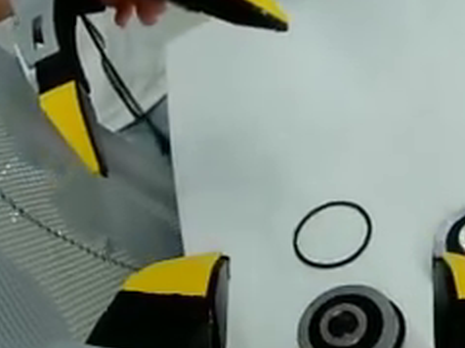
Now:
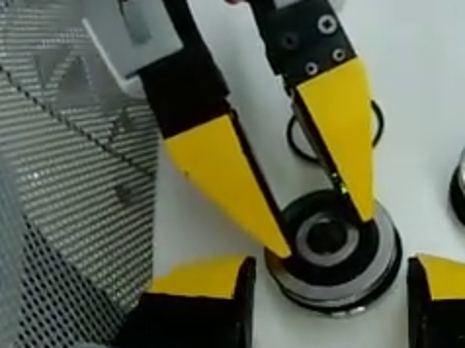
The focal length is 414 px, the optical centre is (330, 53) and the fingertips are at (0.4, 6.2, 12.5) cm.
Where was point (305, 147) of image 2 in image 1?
[314, 256]
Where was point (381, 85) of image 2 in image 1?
[366, 184]
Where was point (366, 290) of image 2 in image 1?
out of view
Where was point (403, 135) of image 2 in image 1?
[389, 227]
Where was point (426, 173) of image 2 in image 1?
[412, 254]
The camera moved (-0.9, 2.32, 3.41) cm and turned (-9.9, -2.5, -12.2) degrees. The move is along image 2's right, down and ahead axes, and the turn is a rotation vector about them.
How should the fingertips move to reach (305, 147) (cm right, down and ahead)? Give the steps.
Match in image 1: (314, 256)
Lens distortion: too large to triangulate
Depth by eye: about 17.4 cm
Right of the camera = (x - centre x) * depth / focal length = (305 - 330) * 17.4 / 414 = -1.1 cm
Down from the camera = (y - centre y) * depth / focal length = (147 - 53) * 17.4 / 414 = 4.0 cm
From the fingertips = (right, down, depth) - fingertips = (-1.1, 4.0, 17.4) - (0.4, 6.2, 12.5) = (-1.5, -2.2, 4.9) cm
Between the fingers? no
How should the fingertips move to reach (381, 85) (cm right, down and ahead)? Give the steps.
Match in image 1: (366, 184)
Lens distortion: too large to triangulate
Depth by eye: about 19.7 cm
Right of the camera = (x - centre x) * depth / focal length = (381 - 330) * 19.7 / 414 = 2.4 cm
Down from the camera = (y - centre y) * depth / focal length = (85 - 53) * 19.7 / 414 = 1.5 cm
From the fingertips = (right, down, depth) - fingertips = (2.4, 1.5, 19.7) - (0.4, 6.2, 12.5) = (2.0, -4.7, 7.2) cm
Between the fingers? no
